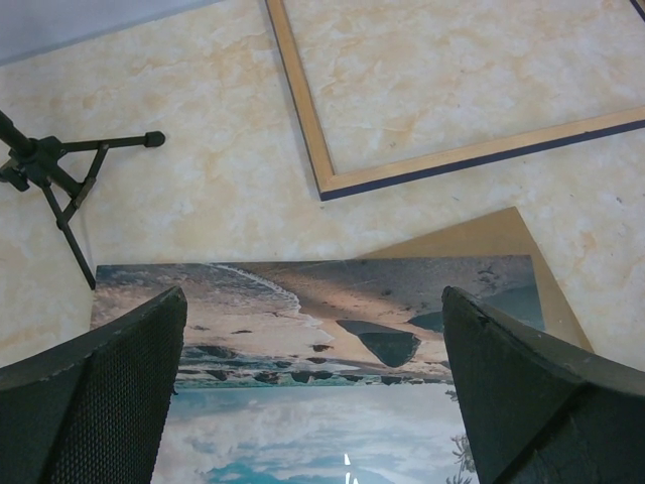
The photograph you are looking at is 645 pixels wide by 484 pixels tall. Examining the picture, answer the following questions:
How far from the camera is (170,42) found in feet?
1.644

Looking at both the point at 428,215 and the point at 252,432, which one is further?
the point at 428,215

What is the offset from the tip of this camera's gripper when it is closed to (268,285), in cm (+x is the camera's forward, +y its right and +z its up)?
(24.1, -4.6, -2.0)

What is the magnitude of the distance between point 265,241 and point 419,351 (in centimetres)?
17.0

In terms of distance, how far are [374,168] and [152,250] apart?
0.225 m

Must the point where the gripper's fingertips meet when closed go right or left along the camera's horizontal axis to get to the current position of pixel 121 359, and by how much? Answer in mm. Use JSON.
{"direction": "left", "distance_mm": 43}

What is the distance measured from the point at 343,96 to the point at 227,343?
282 millimetres

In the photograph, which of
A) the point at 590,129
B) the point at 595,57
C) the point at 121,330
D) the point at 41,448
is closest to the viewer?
the point at 41,448

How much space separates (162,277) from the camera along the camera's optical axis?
39.7 cm

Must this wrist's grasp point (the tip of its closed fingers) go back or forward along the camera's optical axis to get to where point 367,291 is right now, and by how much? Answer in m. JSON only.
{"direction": "forward", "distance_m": 0.238}

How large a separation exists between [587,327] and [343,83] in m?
0.336

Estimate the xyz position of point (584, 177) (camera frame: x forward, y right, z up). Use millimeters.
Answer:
(431, 258, 63)

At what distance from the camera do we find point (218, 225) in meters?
0.417

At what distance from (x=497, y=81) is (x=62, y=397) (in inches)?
19.92

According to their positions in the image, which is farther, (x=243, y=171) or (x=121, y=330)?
(x=243, y=171)

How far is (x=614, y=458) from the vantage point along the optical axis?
6.5cm

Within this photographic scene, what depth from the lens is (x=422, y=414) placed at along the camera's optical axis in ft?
1.152

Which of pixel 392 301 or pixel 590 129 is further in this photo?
pixel 590 129

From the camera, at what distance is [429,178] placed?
0.433m

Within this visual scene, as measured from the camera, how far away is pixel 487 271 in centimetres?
39.2

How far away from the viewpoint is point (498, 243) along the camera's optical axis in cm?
40.3

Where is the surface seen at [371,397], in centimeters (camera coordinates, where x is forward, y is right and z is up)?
(35.6, 4.0, -12.7)

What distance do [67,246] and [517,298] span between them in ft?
1.374

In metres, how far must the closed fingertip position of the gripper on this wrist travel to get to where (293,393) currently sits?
0.235

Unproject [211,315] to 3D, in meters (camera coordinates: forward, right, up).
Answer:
(0.380, -0.098, -0.064)

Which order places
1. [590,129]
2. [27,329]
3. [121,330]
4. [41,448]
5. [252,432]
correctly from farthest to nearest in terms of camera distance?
[590,129]
[27,329]
[252,432]
[121,330]
[41,448]

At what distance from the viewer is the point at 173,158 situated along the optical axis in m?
0.444
